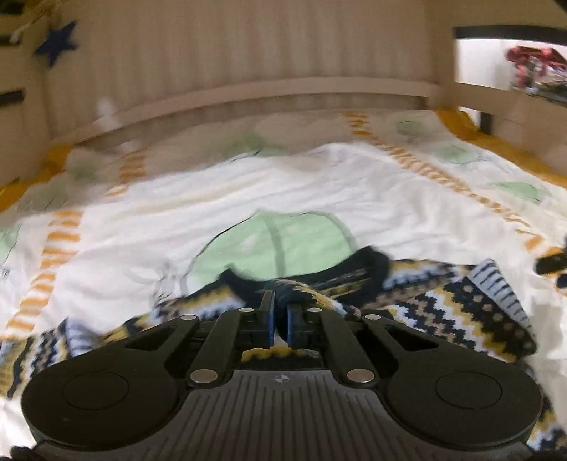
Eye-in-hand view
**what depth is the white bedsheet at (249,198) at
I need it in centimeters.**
50.6

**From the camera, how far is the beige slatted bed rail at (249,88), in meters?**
0.899

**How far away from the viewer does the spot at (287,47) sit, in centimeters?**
86.8

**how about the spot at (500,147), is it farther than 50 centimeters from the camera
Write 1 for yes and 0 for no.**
1

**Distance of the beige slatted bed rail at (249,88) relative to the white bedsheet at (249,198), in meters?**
0.622

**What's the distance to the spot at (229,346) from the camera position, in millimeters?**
73

